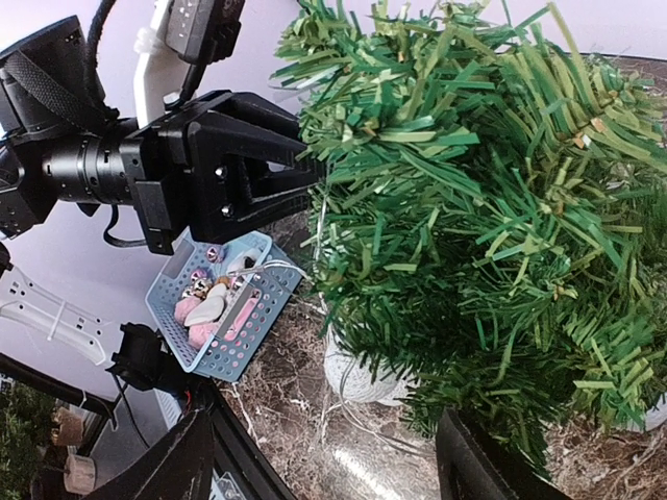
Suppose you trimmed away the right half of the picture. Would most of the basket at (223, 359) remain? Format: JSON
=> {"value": "yes"}
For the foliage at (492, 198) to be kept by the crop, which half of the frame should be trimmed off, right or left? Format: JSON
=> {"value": "left"}
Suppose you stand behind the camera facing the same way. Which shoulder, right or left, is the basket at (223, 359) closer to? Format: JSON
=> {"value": "left"}
